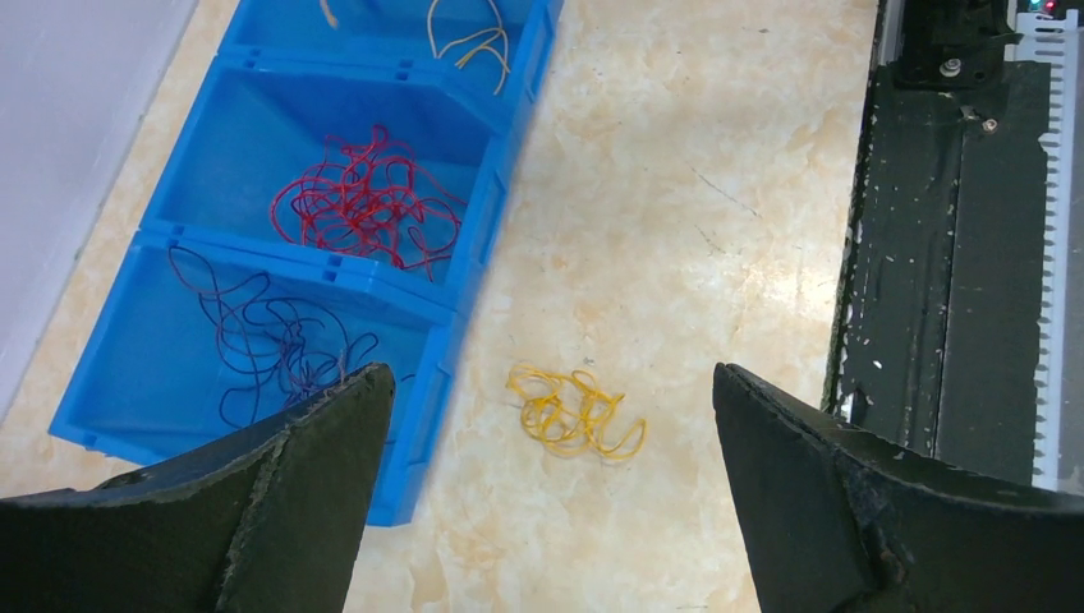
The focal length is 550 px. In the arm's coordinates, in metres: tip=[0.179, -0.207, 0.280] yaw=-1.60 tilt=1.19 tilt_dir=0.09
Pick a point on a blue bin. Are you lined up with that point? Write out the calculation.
Blue bin: pixel (272, 107)
Where the gripper would land if lowered straight down: (650, 441)
Offset right in the image ≈ -0.298 m
Offset up in the image ≈ 0.275 m
Image right, in the arm's axes = (cos(yaw), sin(yaw)) = (cos(-1.60), sin(-1.60)) = (-0.029, -1.000)
Image up, in the arm's axes = (-sin(yaw), cos(yaw)) = (1.000, -0.029)
Move = offset right × image right + offset up × image up = -0.298 × (-0.029, -1.000) + 0.275 × (1.000, -0.029) = (0.284, 0.290) m
Goal = tip + move = (0.179, -0.207) + (0.284, 0.290) = (0.463, 0.083) m
Distance to move = √(0.284² + 0.290²) = 0.406 m
Lined up (within 0.02 m)? 0.406 ≥ 0.02, so no
